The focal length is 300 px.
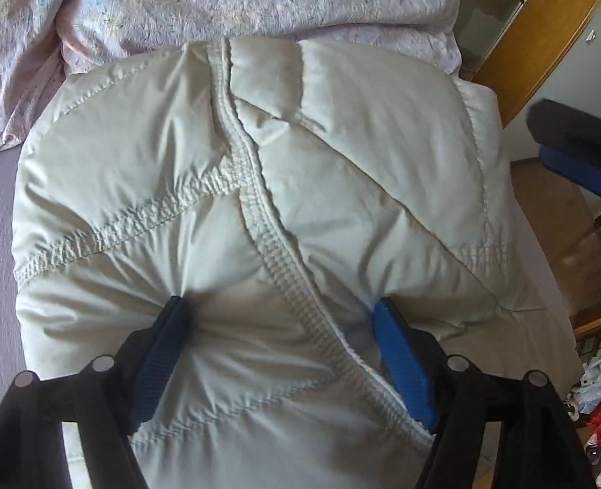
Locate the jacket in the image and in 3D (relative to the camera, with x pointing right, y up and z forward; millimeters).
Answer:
(256, 182), at (-18, 25, 119)

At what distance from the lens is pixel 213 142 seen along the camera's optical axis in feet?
0.396

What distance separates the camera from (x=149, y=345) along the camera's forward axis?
78mm

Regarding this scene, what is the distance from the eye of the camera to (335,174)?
11.7cm

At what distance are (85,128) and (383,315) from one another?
6.31 inches

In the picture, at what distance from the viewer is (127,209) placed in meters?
0.114

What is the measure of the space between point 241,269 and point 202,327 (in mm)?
28

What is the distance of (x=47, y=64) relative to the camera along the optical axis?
0.632 feet

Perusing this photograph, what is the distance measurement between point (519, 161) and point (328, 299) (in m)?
2.278

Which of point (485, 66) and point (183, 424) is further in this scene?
point (485, 66)

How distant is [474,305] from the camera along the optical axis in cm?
11.9

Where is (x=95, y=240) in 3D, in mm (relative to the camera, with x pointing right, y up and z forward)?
(-89, 1, 111)

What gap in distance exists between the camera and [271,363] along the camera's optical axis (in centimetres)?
10.7

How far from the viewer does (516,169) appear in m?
1.716

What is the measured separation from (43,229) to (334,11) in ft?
1.112

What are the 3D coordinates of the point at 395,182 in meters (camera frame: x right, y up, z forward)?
(0.039, 0.025, 0.118)

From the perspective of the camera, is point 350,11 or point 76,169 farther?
point 350,11

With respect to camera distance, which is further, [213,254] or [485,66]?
[485,66]
